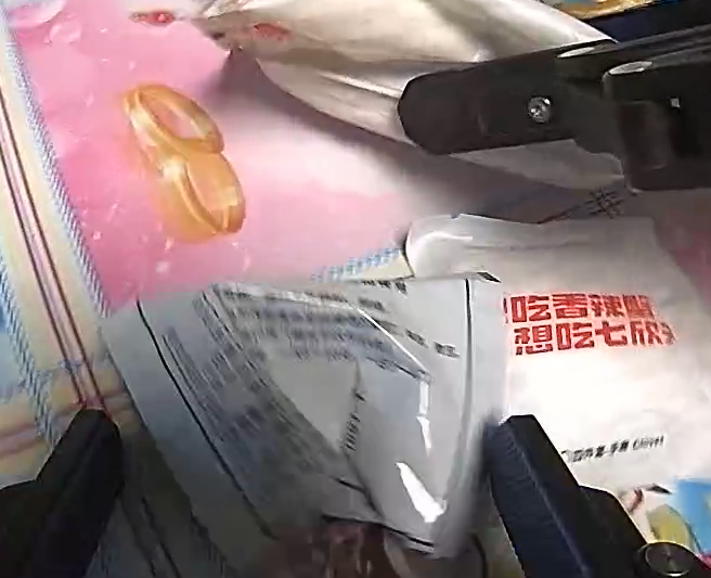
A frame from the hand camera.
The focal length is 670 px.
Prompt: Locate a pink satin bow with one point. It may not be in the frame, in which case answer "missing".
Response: missing

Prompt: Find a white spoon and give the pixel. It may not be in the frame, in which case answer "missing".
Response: missing

Prompt: Quick one: depth of the crinkled printed pouch at pixel (312, 379)? Reply in plain English. It may not be in the frame, in which case answer "missing".
Response: 12.3 cm.

